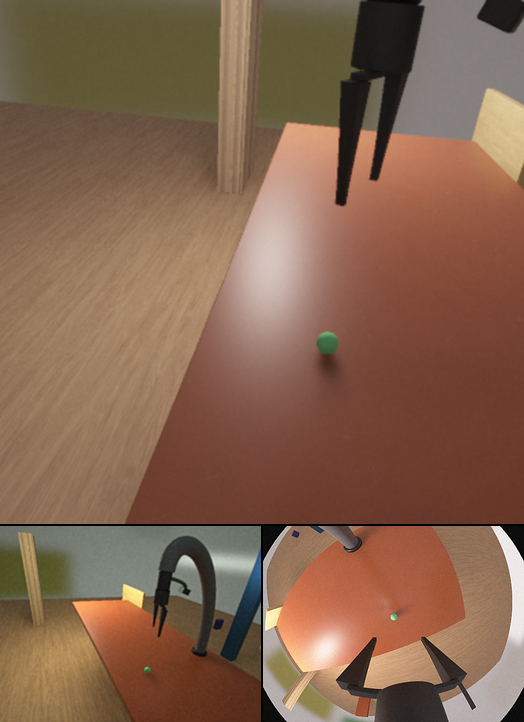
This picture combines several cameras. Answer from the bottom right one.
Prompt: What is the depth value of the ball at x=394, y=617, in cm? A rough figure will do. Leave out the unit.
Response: 37

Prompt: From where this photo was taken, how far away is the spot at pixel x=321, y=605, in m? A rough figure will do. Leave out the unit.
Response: 0.37

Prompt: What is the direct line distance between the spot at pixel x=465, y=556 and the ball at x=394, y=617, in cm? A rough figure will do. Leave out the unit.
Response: 180

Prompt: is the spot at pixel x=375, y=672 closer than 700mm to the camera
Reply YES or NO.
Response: NO

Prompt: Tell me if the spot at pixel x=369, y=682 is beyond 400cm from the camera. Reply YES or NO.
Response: NO

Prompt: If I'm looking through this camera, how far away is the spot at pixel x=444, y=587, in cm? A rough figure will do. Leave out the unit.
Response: 36

